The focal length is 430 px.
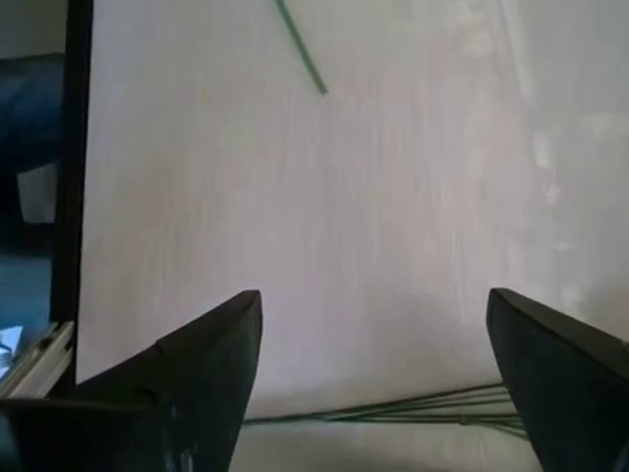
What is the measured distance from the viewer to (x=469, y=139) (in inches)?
9.93

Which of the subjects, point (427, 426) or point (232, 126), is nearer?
point (427, 426)

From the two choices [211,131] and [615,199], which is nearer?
[615,199]

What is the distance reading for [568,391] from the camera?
7.5 cm

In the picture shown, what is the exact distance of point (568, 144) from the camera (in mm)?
238

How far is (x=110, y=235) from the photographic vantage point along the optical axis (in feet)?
0.968

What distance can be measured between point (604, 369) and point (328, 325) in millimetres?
195

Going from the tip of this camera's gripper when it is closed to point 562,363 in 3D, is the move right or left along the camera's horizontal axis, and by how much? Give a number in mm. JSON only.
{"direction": "right", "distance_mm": 27}

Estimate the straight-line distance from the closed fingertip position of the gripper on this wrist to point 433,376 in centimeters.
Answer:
14.8

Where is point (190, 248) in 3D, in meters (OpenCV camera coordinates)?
(-0.079, 0.008, 0.281)

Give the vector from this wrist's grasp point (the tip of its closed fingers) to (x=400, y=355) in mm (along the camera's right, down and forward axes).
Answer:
(31, 50, 131)

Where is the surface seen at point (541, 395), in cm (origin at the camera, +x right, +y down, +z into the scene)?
(4.6, 3.2, 8.3)

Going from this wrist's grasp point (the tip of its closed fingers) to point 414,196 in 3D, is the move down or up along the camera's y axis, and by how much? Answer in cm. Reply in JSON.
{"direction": "up", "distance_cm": 4.2}

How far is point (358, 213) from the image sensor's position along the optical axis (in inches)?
10.23

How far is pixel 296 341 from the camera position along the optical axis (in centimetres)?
25.5

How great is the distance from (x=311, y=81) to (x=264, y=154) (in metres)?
0.058

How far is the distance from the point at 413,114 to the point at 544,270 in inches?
4.76

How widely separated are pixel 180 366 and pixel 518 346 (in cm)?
6.8

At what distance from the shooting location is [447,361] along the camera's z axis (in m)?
0.233

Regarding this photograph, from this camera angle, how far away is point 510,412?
221 mm

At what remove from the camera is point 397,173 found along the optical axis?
258 millimetres

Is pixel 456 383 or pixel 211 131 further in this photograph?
pixel 211 131

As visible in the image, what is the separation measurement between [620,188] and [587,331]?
8.01 inches

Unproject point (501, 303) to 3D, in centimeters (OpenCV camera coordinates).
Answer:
(4.6, 1.7, 10.2)

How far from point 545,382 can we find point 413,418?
166mm
